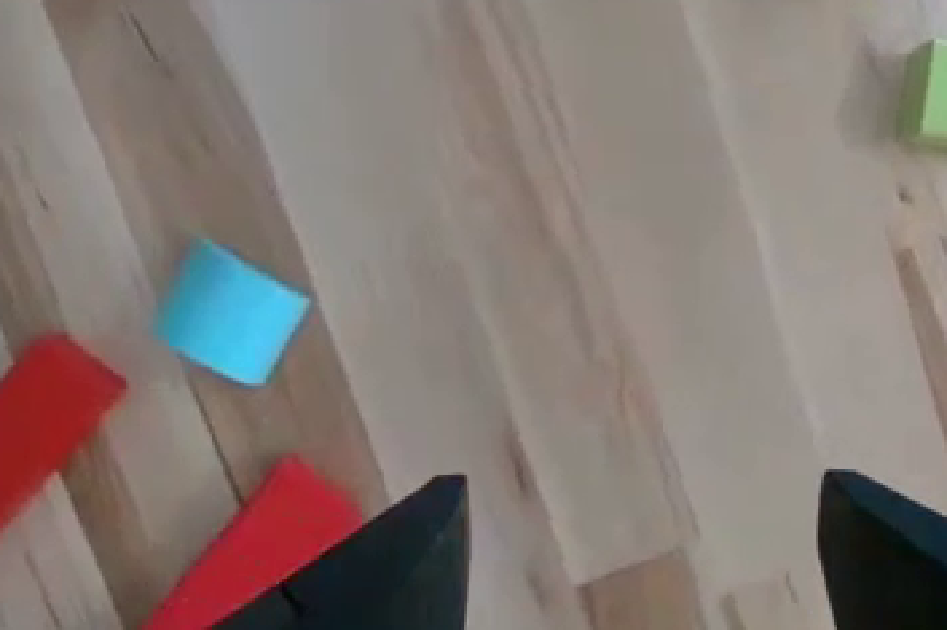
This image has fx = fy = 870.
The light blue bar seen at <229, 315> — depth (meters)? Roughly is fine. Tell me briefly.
Around 0.24 metres.
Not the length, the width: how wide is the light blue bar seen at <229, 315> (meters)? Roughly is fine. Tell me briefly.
I'd put it at 0.03 metres.
